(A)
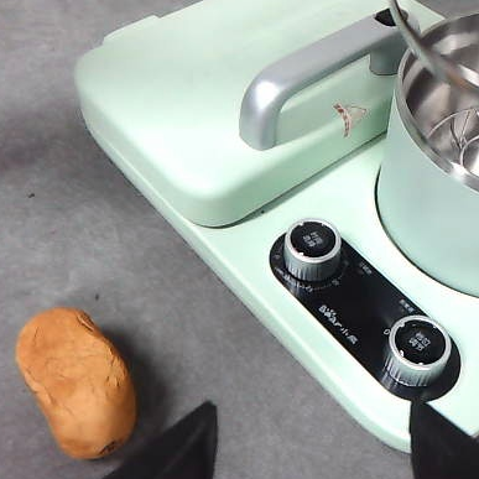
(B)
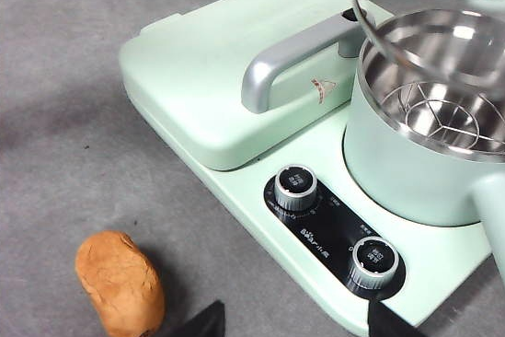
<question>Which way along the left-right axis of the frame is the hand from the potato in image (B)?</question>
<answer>right</answer>
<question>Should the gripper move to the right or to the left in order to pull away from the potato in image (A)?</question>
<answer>right</answer>
